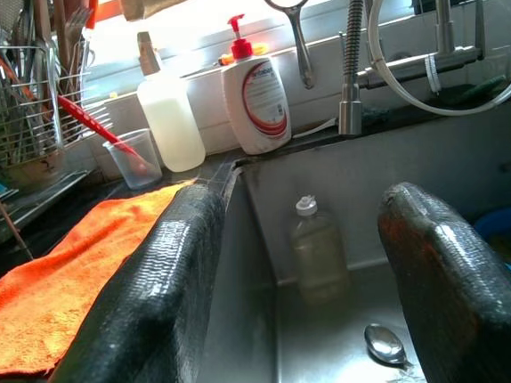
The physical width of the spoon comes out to 4cm.
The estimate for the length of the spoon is 6cm.
